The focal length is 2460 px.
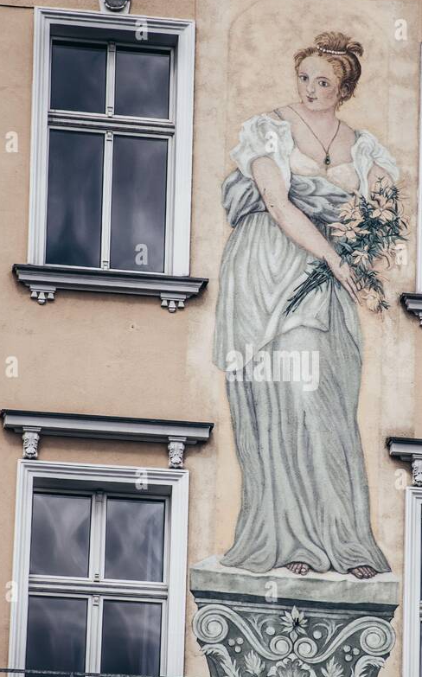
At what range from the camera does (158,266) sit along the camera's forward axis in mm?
18209

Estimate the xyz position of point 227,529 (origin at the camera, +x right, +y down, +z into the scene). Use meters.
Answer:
(0.12, 1.35, 17.41)

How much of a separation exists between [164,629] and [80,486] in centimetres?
121

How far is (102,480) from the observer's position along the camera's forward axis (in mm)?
17488

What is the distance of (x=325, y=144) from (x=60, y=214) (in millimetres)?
2041

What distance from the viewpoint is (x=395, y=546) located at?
1747cm

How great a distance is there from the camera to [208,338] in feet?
58.6

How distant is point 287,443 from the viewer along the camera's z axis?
57.9ft

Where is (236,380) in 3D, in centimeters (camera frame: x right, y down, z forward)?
(18, 31, 1777)

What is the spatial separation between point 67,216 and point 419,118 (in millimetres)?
2755

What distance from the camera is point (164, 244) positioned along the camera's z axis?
18.3 meters

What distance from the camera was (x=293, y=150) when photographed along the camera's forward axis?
18.4 meters

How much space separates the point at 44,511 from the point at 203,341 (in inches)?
66.5

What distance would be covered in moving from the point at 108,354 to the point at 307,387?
1458mm

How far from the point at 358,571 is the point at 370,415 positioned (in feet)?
3.90

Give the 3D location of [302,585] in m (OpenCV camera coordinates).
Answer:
(0.64, 1.74, 17.24)

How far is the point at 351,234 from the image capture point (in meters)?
18.2

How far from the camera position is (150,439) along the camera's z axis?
17.6 m
